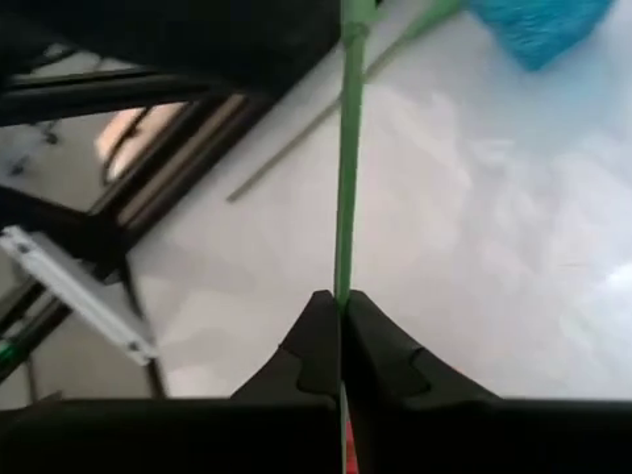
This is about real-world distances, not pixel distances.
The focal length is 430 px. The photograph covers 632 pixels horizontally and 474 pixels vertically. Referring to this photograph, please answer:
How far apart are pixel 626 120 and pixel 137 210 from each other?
1.197ft

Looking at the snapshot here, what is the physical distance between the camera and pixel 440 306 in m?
0.242

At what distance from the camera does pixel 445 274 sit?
246 millimetres

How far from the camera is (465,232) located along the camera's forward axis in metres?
0.246

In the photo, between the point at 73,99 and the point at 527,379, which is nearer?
the point at 527,379

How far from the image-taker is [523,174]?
0.239 metres

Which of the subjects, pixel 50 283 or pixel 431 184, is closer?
pixel 431 184

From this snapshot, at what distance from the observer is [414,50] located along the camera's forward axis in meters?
0.297

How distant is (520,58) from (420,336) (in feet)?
0.556

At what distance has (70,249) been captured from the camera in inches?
14.13

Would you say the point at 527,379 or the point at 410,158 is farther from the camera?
the point at 410,158

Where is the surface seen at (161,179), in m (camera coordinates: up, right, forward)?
(0.052, -0.141, 0.382)

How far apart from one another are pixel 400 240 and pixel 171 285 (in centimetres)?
20.3

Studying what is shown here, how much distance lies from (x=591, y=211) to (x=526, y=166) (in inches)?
1.60

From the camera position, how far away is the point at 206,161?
0.365m

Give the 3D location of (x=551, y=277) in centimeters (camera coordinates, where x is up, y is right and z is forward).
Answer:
(-2.0, 11.8, 21.9)

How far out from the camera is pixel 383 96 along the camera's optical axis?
0.300 meters
